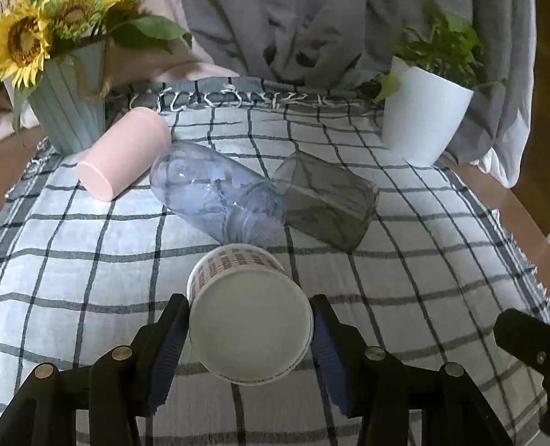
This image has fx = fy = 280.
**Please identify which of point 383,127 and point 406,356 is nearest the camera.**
point 406,356

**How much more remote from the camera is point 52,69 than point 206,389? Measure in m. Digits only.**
0.062

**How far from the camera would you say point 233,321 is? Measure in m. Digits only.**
0.093

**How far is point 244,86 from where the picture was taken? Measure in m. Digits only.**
0.471

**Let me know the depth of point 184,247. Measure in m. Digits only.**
0.241

